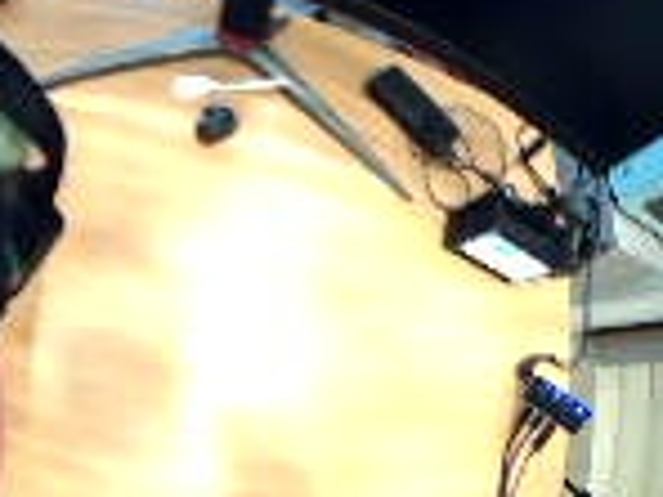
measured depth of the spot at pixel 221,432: 28.7 cm.
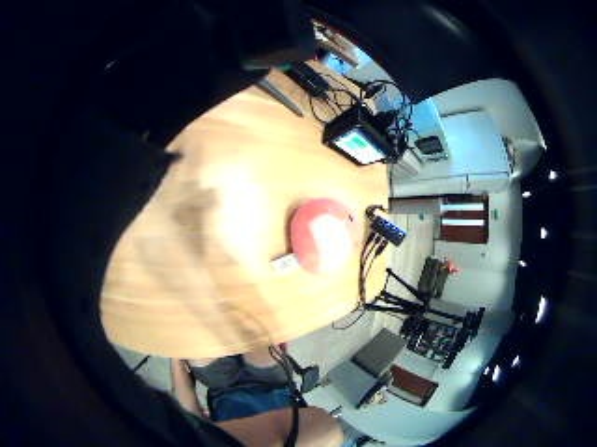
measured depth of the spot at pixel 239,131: 19.7 cm.
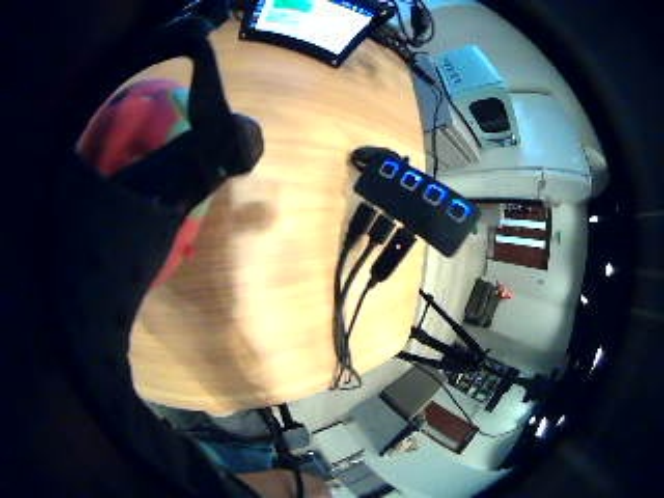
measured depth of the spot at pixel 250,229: 9.4 cm.
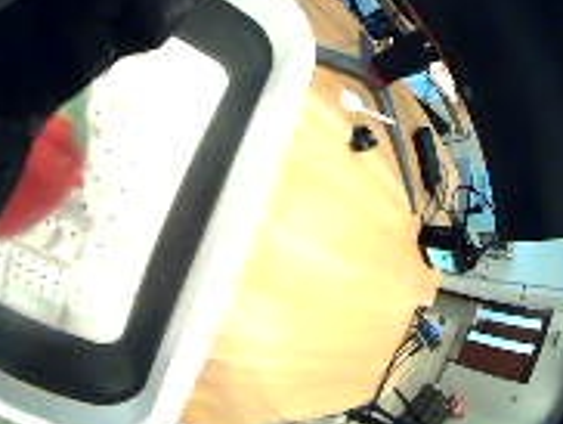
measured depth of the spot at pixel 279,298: 30.7 cm.
